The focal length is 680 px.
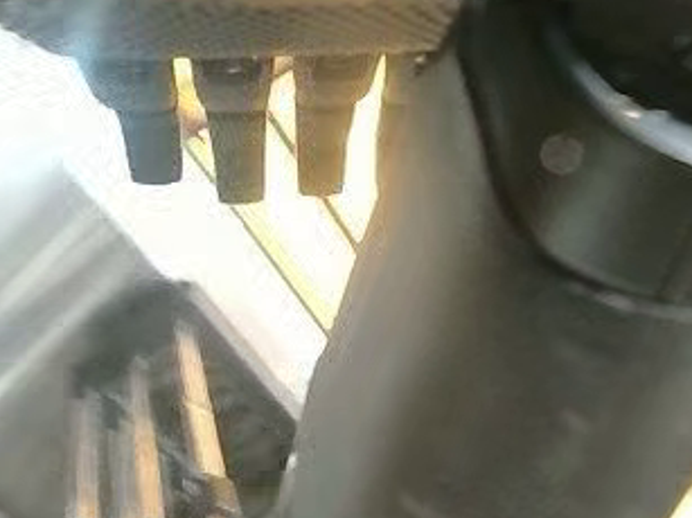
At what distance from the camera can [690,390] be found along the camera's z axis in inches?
2.31

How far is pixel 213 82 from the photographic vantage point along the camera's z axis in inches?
4.38

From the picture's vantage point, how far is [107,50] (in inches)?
3.30

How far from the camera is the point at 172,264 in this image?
0.395 m

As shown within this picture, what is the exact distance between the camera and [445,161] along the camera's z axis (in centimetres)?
6.1

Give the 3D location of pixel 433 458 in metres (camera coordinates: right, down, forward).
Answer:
(0.008, 0.019, 0.068)

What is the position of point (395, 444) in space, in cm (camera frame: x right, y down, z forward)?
(0.5, 1.9, 7.0)

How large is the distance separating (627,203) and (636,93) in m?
0.011

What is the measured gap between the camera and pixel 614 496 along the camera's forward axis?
0.065 meters

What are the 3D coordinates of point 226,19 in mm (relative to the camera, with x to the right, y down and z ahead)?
(-13, -26, 75)

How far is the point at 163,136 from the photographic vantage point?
0.138m

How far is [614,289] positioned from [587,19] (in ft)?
0.070

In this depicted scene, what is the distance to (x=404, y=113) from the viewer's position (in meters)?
0.069

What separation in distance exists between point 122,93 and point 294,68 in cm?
3.2

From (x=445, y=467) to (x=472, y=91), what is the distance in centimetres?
3.6

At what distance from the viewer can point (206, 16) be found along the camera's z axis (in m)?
0.074

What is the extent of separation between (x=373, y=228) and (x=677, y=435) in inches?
1.34

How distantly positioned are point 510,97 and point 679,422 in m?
0.031
